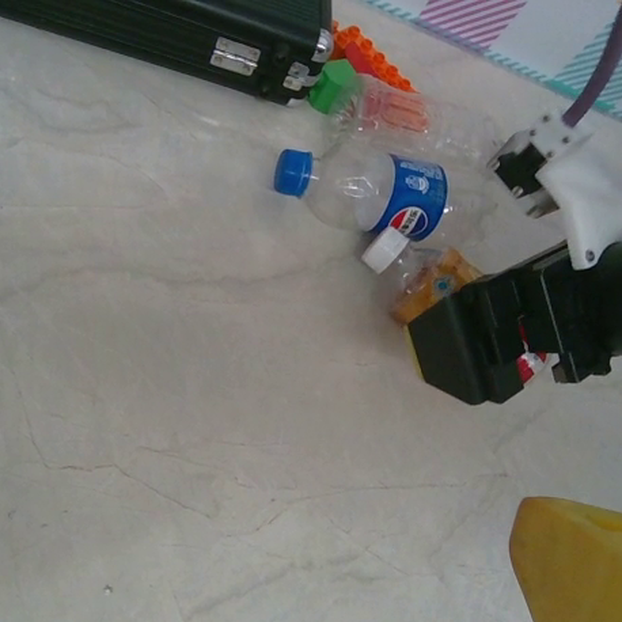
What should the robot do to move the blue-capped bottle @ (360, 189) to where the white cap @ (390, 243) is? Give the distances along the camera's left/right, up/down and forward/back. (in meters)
right by 0.021 m; down by 0.035 m; forward by 0.005 m
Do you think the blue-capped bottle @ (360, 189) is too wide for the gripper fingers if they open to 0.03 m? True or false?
true
